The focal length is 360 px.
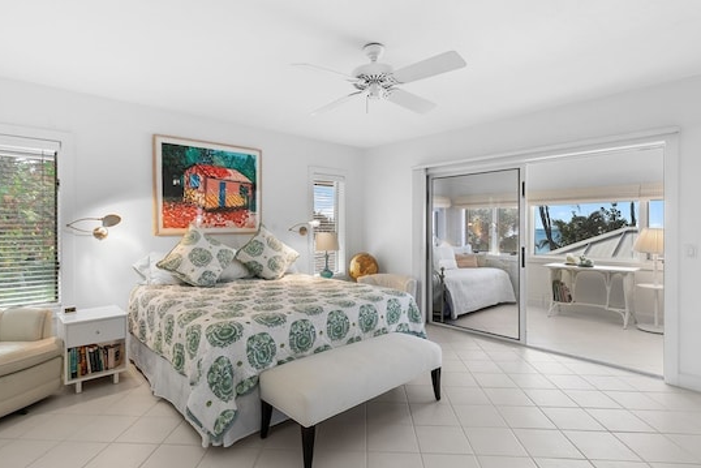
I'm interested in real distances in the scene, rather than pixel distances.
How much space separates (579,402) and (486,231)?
2.09 m

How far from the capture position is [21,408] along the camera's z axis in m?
2.51

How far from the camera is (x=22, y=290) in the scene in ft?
9.87

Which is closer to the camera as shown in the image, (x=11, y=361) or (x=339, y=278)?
(x=11, y=361)

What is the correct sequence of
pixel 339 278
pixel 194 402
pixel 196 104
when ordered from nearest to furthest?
pixel 194 402
pixel 196 104
pixel 339 278

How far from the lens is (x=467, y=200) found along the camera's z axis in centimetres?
471

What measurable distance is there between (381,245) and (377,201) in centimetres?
70

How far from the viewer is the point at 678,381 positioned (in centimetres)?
322

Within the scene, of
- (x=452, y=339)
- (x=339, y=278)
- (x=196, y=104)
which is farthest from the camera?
(x=339, y=278)

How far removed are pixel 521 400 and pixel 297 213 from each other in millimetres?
3309

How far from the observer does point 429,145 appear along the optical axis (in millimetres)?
4974

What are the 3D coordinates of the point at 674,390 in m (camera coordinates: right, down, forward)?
(2.69, 1.30, 3.15)

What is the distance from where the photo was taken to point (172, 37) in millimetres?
2299

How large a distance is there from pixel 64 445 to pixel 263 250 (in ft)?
7.72

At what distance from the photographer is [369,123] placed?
4.38m

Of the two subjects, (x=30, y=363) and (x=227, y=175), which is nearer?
(x=30, y=363)

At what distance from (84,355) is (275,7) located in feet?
9.70

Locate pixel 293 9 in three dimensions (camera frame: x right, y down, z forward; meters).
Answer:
(-0.33, -1.28, 2.01)

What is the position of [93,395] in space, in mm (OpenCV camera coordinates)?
(-2039, 1274, 2817)

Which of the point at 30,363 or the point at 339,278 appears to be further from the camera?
the point at 339,278

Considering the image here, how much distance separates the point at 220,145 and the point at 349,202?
219 centimetres

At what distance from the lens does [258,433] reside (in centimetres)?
241

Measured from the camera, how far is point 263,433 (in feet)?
7.65
